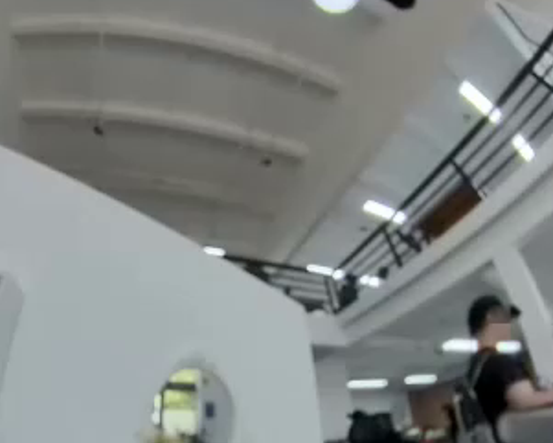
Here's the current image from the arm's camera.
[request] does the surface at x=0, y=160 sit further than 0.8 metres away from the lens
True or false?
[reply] True.
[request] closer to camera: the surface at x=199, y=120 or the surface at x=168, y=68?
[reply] The surface at x=168, y=68.
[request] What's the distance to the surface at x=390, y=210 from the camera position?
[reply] It's 6.6 metres away.
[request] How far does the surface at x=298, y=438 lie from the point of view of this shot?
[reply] The surface at x=298, y=438 sits about 1.3 metres away.
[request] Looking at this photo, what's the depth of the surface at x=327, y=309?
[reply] 4.8 metres.
